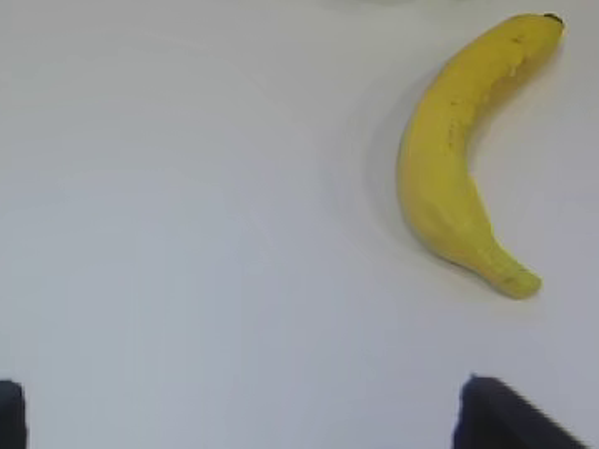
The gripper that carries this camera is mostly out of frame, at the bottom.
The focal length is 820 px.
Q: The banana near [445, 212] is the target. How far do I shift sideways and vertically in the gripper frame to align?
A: right by 10.2 cm / down by 6.4 cm
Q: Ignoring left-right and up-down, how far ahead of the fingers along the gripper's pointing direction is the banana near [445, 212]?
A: 27.0 cm
